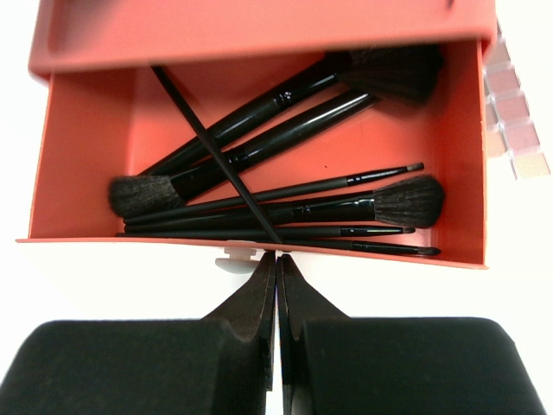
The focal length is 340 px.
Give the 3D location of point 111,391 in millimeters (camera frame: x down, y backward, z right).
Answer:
(16, -30, -15)

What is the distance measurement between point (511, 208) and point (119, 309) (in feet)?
1.00

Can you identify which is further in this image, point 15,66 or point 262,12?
point 15,66

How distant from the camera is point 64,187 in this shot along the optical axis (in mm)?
169

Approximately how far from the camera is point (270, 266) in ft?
0.41

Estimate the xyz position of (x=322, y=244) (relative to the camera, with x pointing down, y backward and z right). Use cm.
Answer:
(1.6, -17.3, 2.0)

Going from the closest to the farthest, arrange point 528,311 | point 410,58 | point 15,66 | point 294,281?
point 294,281, point 410,58, point 528,311, point 15,66

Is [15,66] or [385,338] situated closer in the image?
[385,338]

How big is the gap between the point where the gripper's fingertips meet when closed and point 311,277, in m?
0.09

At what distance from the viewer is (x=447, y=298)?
22.5cm

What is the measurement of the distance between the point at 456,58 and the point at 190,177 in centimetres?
14.2

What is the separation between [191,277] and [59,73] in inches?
5.95

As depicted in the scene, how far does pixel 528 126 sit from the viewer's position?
22.9 cm

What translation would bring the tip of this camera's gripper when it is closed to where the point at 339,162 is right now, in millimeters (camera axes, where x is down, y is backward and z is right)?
(-48, -35, 33)

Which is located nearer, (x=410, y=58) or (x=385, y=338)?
(x=385, y=338)

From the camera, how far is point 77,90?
17.1cm

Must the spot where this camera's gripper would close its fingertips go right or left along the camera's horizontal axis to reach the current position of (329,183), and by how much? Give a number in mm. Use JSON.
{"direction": "right", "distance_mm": 27}

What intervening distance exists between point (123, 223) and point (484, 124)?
193 mm

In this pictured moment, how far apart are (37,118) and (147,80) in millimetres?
207

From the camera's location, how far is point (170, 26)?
13.4 cm

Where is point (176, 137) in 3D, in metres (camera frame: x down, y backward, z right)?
(-0.045, -0.207, -0.065)

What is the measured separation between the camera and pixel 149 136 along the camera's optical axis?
0.691 feet

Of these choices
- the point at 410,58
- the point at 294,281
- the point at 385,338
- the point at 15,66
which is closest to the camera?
the point at 385,338

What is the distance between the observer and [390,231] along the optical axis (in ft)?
0.56

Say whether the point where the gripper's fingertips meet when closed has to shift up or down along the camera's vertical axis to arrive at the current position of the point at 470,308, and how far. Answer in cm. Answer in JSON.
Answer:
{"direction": "down", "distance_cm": 4.2}

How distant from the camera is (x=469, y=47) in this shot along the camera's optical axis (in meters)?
0.13

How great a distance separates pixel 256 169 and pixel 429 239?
10.0 centimetres
